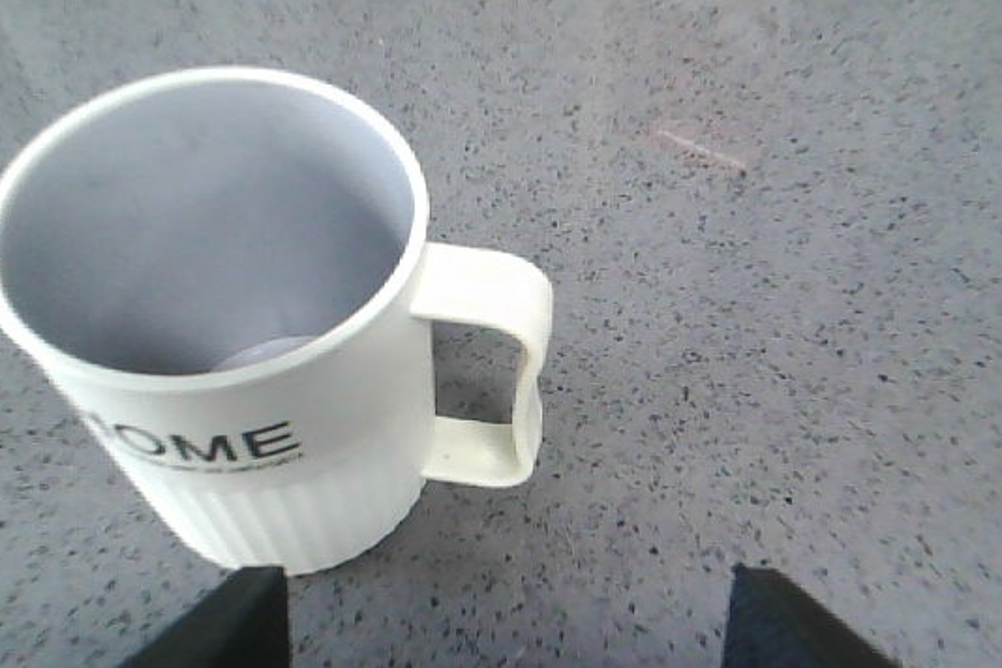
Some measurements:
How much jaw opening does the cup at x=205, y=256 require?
Approx. 112mm.
